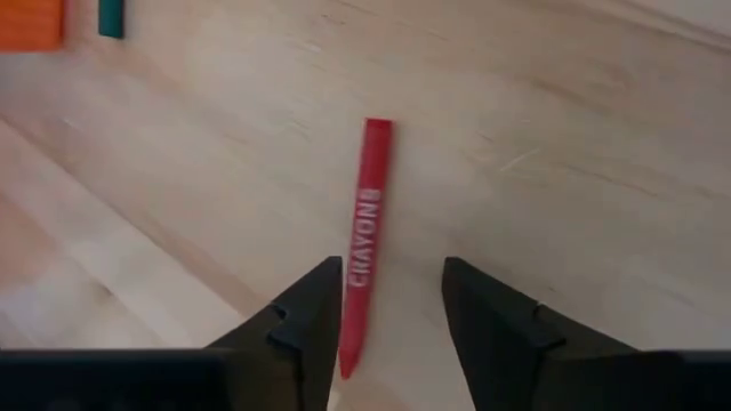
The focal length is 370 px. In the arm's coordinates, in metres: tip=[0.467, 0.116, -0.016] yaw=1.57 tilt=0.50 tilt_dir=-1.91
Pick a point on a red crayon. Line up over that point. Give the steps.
Red crayon: pixel (364, 244)
Going straight down, the gripper lands at: (399, 271)
Offset right in the picture ≈ -0.003 m
Offset up in the picture ≈ 0.012 m
Picture right, in the arm's axes = (cos(yaw), sin(yaw)) = (cos(1.57), sin(1.57)) = (0.001, 1.000)
Picture up, in the arm's axes = (-sin(yaw), cos(yaw)) = (-1.000, 0.001)
Move = offset right × picture right + offset up × picture up = -0.003 × (0.001, 1.000) + 0.012 × (-1.000, 0.001) = (-0.012, -0.003) m
Target = tip + move = (0.467, 0.116) + (-0.012, -0.003) = (0.455, 0.113) m
Length of the move = √((-0.012)² + (-0.003)²) = 0.012 m
Lined up before the move (within 0.02 m)? 0.012 < 0.02, so yes
